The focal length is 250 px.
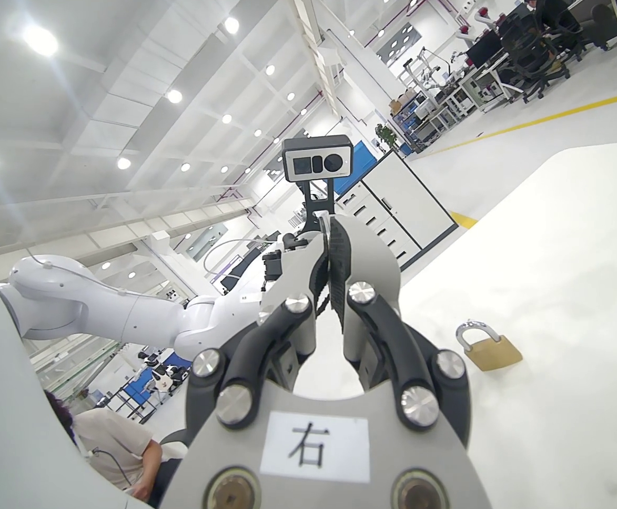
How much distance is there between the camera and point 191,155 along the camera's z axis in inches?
185.19

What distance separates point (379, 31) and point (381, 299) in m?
7.222

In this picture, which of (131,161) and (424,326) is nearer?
(424,326)

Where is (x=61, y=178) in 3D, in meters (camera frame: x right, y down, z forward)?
(-3.392, -1.026, 3.254)

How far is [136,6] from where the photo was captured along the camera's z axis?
228.7cm

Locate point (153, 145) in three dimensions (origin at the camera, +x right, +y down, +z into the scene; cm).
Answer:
(-248.2, -174.0, 388.6)

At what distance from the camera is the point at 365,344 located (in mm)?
87

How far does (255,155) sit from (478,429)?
640.6 centimetres

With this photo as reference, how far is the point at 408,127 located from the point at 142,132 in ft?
16.012

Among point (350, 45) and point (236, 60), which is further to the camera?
point (350, 45)

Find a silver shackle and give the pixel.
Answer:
(472, 325)

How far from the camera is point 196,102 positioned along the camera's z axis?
3831 millimetres

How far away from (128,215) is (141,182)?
2.609 ft

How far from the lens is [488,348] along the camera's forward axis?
0.240 metres

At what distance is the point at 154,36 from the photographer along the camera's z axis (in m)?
2.559

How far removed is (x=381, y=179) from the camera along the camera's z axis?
6.213 feet

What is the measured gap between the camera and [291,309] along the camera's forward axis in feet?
0.277

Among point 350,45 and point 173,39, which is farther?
point 350,45
